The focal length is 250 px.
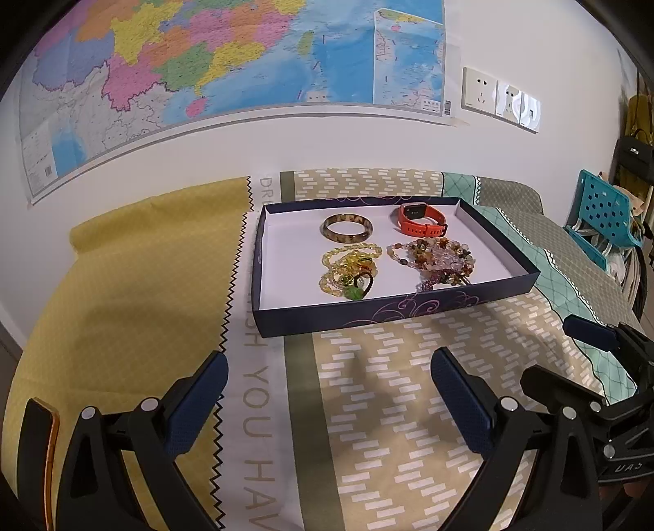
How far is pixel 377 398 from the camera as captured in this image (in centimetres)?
15.6

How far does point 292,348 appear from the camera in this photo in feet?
0.61

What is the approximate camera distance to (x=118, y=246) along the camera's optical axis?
0.31 metres

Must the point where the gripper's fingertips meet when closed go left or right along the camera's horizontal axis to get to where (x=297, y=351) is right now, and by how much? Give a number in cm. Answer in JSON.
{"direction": "left", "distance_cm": 2.3}

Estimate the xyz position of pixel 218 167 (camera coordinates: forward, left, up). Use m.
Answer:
(0.353, 0.178, 0.189)

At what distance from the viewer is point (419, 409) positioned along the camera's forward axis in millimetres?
147

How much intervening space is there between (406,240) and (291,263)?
143mm

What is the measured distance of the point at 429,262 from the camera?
0.25 m

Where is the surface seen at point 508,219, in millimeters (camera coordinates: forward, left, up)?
(357, -327, 113)

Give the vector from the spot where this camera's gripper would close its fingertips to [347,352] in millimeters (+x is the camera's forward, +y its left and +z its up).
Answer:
(54, -15, -19)

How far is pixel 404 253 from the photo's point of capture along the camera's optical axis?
0.905ft

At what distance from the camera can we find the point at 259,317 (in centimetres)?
17.8

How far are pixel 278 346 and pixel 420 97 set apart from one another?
1.435 feet

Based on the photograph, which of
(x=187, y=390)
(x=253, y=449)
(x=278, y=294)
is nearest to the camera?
(x=187, y=390)

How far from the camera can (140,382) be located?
0.495 feet

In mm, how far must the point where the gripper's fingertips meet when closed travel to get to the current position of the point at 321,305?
52

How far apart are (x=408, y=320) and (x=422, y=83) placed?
394 mm

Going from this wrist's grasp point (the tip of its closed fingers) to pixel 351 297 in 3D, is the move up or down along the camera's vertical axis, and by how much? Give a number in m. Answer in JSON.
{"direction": "up", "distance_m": 0.021}

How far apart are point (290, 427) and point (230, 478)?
0.175 feet

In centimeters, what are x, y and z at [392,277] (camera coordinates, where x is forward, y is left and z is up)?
(24.5, -6.5, 0.5)

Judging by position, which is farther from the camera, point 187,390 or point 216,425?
point 216,425

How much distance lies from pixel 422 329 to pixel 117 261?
41.3 centimetres

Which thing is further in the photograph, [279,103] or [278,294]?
[279,103]

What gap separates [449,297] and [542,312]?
137 millimetres

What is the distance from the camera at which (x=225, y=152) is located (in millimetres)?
340

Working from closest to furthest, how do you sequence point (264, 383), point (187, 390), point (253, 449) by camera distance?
1. point (187, 390)
2. point (253, 449)
3. point (264, 383)

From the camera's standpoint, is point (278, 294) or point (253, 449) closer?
point (253, 449)
